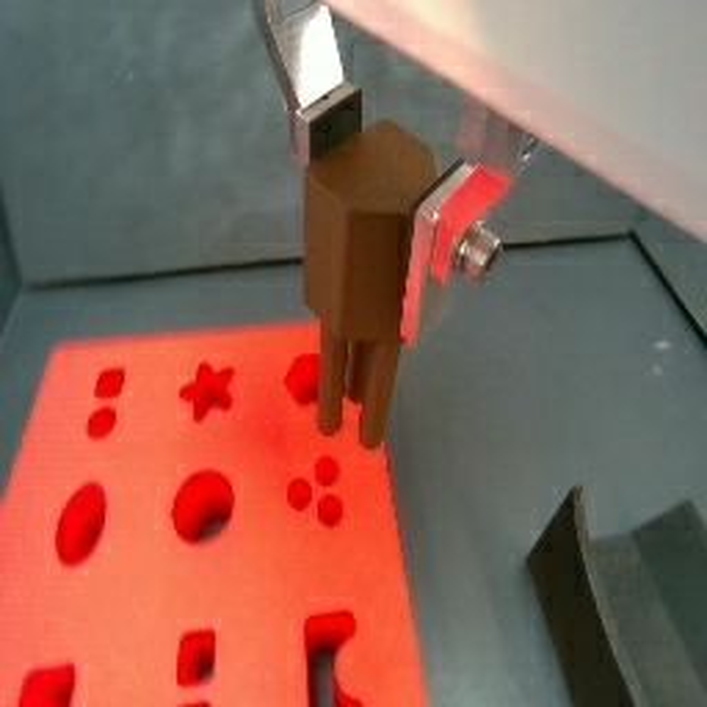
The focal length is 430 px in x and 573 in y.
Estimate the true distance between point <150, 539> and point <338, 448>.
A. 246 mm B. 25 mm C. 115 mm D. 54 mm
C.
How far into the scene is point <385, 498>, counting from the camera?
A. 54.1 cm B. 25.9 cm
B.
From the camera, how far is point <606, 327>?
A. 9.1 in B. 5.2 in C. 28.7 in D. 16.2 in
D.
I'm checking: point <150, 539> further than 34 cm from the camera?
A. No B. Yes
A.
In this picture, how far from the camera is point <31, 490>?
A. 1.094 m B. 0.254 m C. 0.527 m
B.
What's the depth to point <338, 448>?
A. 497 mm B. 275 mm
B.
